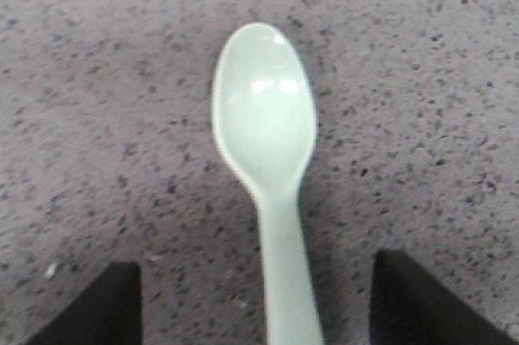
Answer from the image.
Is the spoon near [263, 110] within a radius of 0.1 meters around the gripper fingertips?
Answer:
Yes.
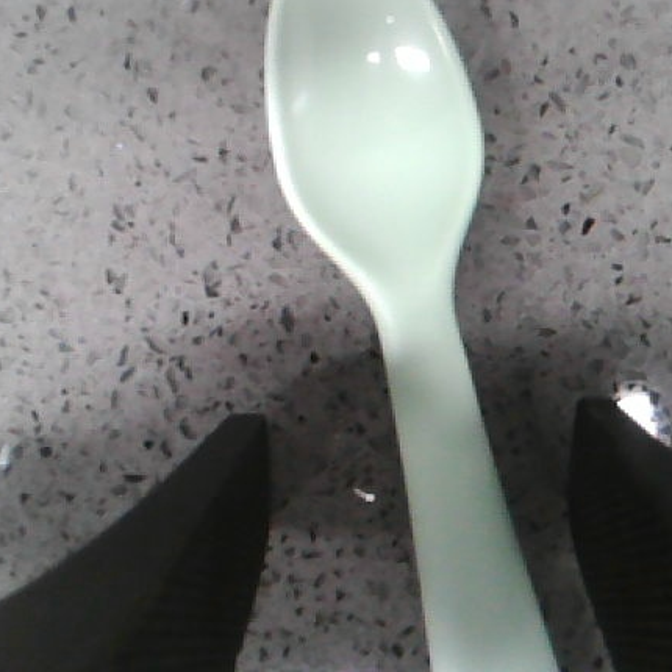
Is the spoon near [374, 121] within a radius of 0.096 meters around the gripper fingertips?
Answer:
Yes.
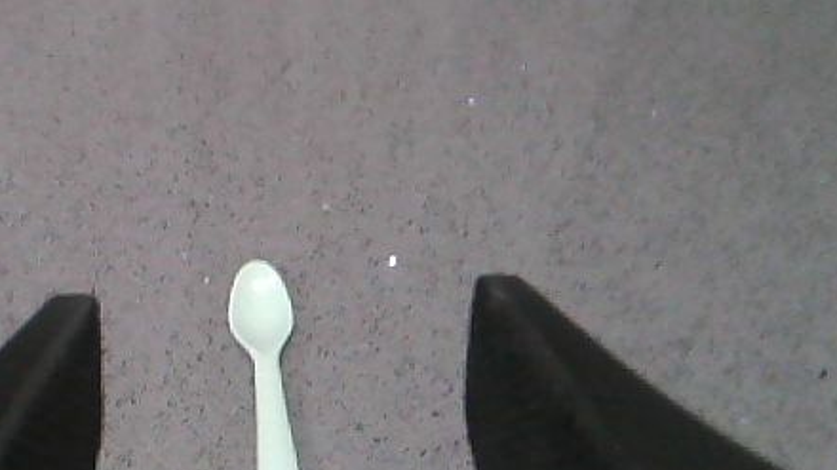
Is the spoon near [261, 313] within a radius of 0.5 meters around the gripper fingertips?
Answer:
Yes.
